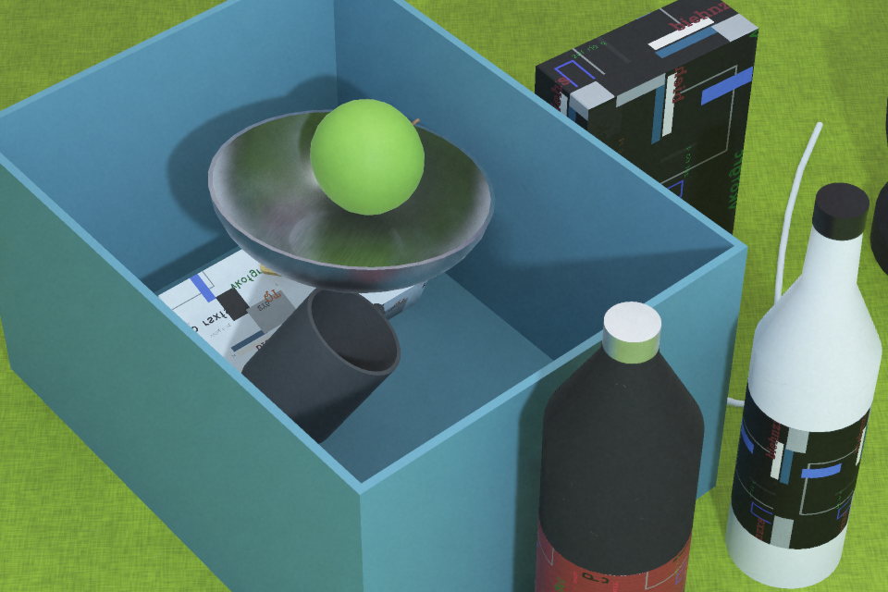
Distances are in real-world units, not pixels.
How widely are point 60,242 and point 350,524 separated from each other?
28.4 centimetres

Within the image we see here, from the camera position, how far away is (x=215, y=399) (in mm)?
1276

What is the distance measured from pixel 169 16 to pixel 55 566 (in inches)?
23.08

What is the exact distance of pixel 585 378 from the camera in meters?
1.169

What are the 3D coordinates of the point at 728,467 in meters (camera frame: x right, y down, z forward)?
(0.192, 0.116, 1.483)

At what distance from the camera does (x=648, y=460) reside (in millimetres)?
1165

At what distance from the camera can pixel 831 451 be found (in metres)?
1.319

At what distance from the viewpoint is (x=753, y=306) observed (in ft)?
5.230

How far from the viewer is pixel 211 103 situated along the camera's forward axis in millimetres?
1529

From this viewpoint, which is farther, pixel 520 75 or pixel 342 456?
pixel 520 75

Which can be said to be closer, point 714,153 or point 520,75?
point 714,153

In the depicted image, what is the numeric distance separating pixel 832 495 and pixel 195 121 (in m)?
0.511

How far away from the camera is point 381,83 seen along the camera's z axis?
5.110 ft

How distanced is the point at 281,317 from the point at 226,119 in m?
0.149

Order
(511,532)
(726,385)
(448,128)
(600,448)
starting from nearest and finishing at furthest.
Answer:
(600,448)
(511,532)
(726,385)
(448,128)

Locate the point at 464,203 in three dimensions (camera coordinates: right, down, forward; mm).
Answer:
(14, -61, 1460)

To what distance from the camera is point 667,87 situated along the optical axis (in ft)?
4.783
